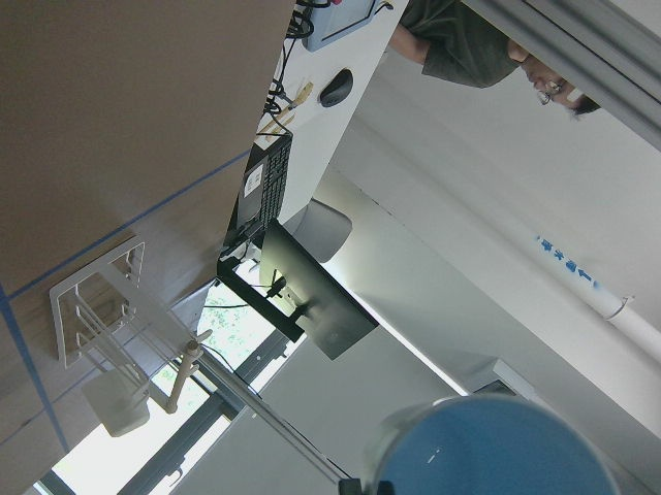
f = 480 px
Is it the case that the spot at pixel x=23, y=435 is closer to the camera than the spot at pixel x=206, y=180? Yes or no?
No.
Measure the spot at pixel x=23, y=435 to the spot at pixel x=279, y=184, straight line. I need it in cm.
78.9
How far is the spot at pixel x=100, y=188 from where the picture was taken (cm)?
50.8
What's the depth of the spot at pixel x=28, y=454 in this frame (cm)?
90.2
For the spot at pixel x=279, y=184 and the spot at pixel x=219, y=248, whose distance to the camera is larger?
spot at pixel x=279, y=184
What's the z-distance of the spot at pixel x=206, y=284 from the camera (cm)?
106.2
Roughly how far is the spot at pixel x=219, y=248 from the spot at pixel x=206, y=284 in the actual scene (cm)?
13.0
